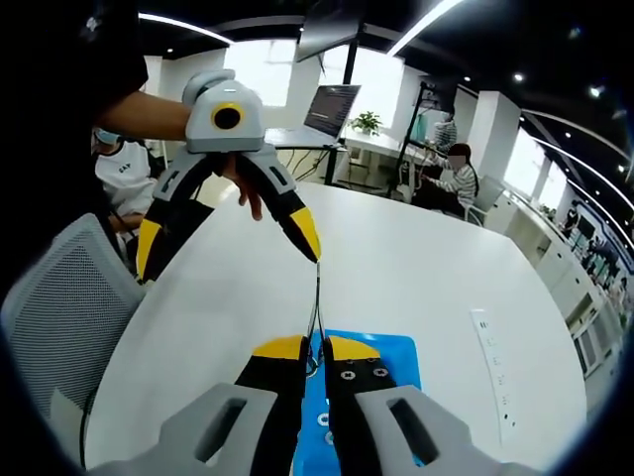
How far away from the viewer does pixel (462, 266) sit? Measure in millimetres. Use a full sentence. The distance from the camera to pixel (462, 266) is 440 millimetres.
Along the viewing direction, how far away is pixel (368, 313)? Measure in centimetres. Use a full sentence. The z-distance from the camera to pixel (368, 313) is 29.8 centimetres.
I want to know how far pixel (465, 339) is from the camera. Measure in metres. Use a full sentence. Pixel (465, 339) lies at roughly 0.268 metres from the camera.
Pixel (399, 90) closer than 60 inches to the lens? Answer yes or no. no
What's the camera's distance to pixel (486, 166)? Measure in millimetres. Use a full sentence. The estimated depth of pixel (486, 166) from the camera is 2737 millimetres.
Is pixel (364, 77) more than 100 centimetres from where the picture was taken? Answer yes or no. yes
